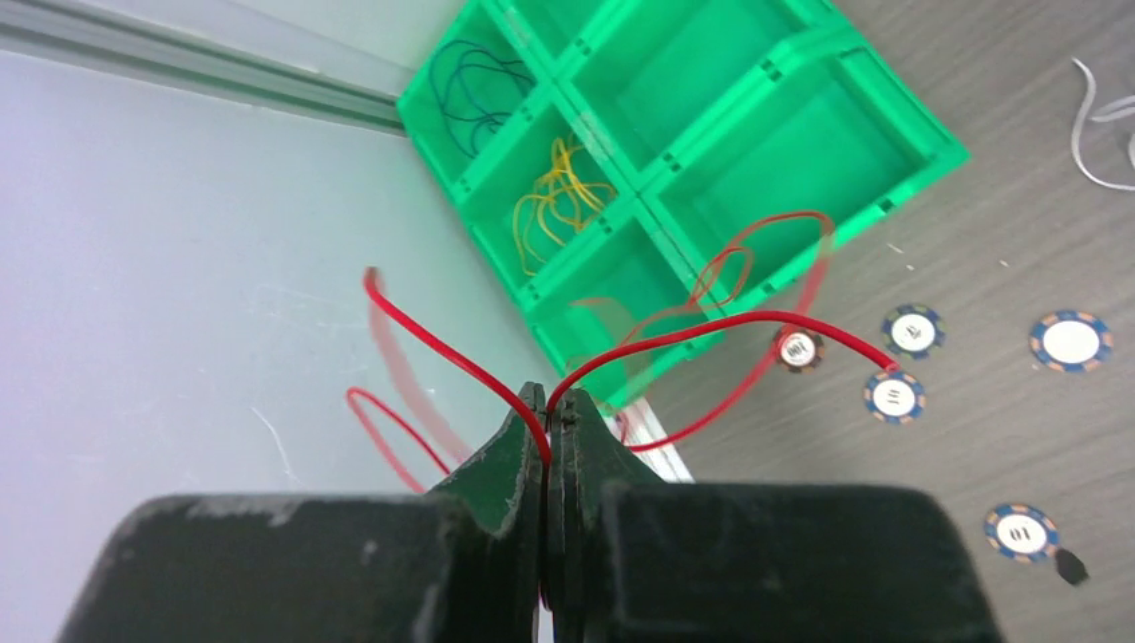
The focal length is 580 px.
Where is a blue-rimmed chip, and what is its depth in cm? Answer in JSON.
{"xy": [892, 391], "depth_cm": 43.5}
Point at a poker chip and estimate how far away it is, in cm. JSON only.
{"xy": [1070, 338], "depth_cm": 37.8}
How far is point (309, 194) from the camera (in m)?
0.476
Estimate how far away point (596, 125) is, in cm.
45.5
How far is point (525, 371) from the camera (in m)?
0.561
